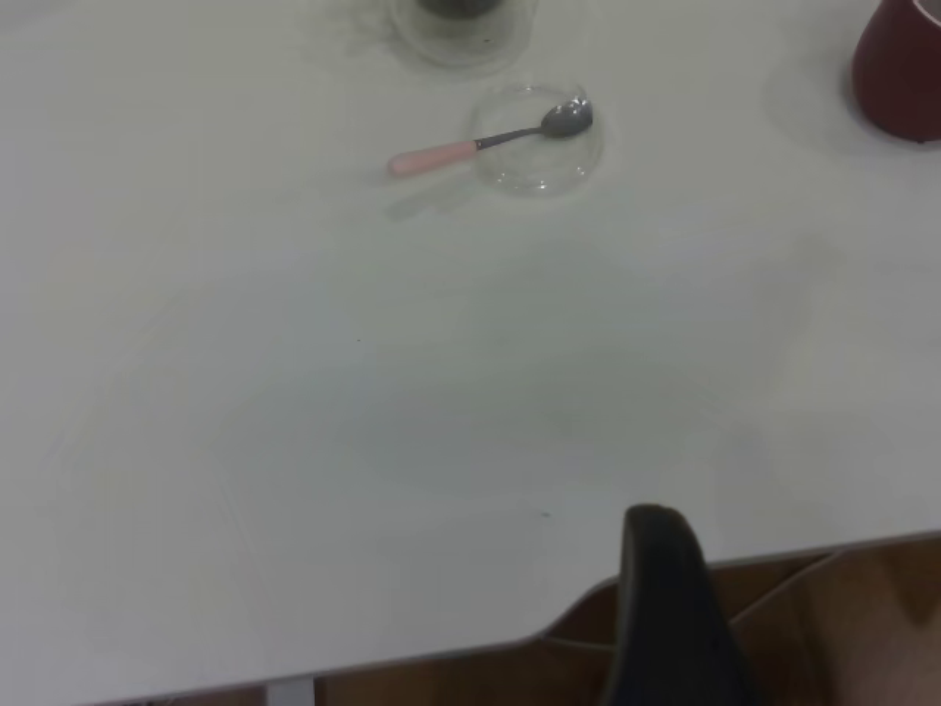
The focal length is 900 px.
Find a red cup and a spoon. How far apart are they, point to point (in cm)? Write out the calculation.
Red cup: at (897, 62), depth ≈ 53.1 cm
Spoon: at (569, 118), depth ≈ 57.8 cm
Offset across the image ≈ 18.7 cm
Depth offset = 57.8 - 53.1 = 4.7 cm
Total distance = √(offset across the image² + depth offset²) = √(18.7² + 4.7²) = 19.3 cm
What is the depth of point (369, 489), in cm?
48.1
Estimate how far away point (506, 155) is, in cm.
57.4
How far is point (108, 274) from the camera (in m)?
0.543
